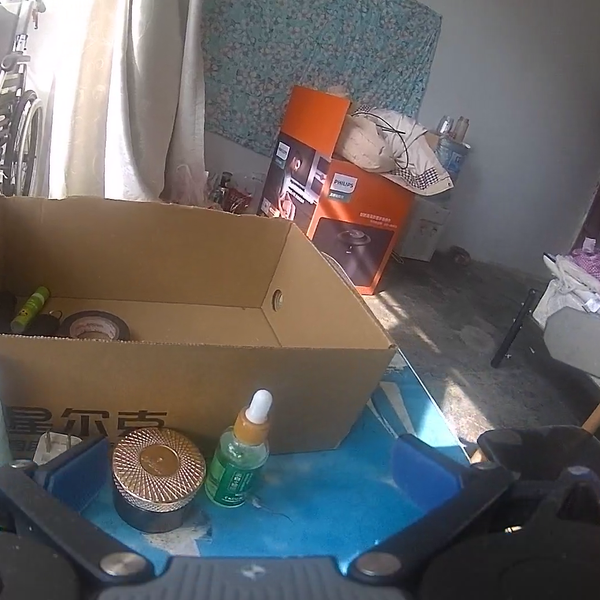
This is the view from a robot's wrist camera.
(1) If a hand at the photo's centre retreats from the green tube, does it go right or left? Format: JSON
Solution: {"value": "right"}
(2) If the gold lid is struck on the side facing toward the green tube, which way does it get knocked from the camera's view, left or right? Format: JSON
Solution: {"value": "right"}
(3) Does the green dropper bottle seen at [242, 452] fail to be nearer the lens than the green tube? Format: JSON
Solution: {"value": "no"}
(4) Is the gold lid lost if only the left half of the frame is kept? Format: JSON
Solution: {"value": "no"}
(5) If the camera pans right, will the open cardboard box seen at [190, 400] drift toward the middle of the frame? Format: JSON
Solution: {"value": "no"}
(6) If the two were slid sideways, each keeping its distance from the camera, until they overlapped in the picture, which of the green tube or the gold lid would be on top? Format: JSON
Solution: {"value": "the gold lid"}
